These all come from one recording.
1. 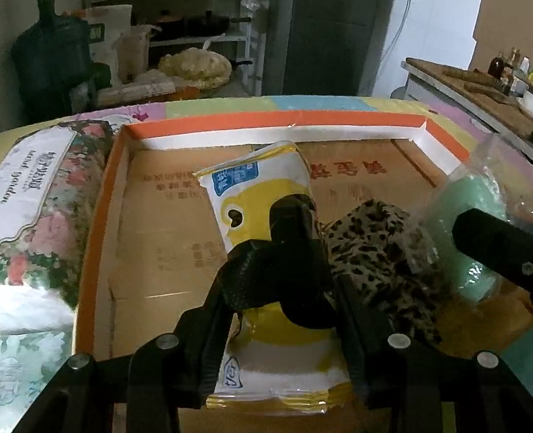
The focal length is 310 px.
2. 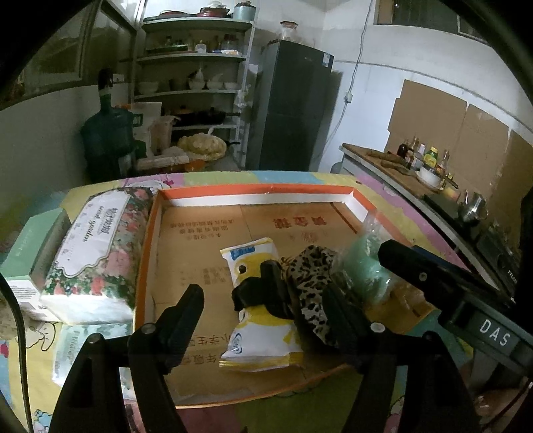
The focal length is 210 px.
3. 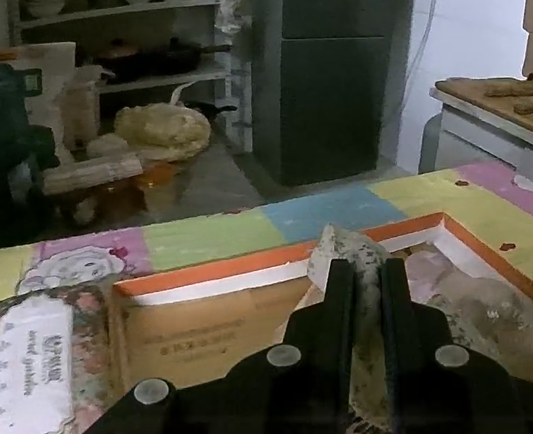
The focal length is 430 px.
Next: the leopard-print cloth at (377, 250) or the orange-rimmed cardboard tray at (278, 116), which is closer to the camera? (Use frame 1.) leopard-print cloth
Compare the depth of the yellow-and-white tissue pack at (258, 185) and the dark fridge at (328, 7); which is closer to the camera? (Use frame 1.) yellow-and-white tissue pack
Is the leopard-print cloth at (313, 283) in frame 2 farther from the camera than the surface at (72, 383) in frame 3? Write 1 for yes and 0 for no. 0
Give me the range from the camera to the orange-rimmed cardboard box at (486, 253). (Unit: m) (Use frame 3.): 0.327
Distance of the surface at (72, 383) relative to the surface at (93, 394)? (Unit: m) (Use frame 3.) 0.012
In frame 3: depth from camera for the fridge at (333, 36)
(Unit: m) 1.839
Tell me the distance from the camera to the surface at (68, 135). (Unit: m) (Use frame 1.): 0.160
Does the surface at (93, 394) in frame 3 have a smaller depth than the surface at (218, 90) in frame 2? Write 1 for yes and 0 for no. 1
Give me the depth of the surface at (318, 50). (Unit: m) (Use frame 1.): 1.686
